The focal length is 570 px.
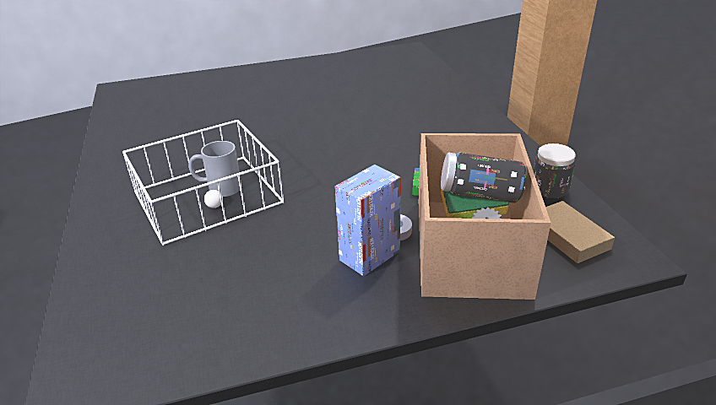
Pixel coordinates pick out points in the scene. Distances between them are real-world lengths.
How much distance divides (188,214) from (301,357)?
19.28 inches

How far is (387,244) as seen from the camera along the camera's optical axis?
108.0cm

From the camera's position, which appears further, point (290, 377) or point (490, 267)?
point (490, 267)

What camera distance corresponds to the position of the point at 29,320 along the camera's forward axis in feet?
6.654

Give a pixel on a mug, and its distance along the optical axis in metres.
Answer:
(219,166), 1.257 metres

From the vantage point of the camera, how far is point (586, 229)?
1113 mm

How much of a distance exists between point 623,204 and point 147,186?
2025mm

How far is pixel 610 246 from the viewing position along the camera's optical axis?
1.103 meters

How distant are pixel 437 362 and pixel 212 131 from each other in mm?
1000

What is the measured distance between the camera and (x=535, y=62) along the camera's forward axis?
2.366 m

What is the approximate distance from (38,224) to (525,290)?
2.277m

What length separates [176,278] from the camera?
107.8 cm

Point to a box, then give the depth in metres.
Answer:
(577,233), 1.105 metres

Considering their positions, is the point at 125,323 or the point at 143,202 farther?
the point at 143,202

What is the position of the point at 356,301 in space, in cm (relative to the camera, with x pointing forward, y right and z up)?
(101.4, -0.2, -17.7)

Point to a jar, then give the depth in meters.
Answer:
(484, 177), 0.995 meters

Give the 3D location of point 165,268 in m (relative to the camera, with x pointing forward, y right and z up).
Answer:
(1.103, -0.373, -0.129)

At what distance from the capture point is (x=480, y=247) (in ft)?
3.106

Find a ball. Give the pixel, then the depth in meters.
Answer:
[213, 198], 1.240 meters

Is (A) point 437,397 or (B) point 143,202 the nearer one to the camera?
(B) point 143,202

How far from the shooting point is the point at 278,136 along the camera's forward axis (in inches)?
60.43
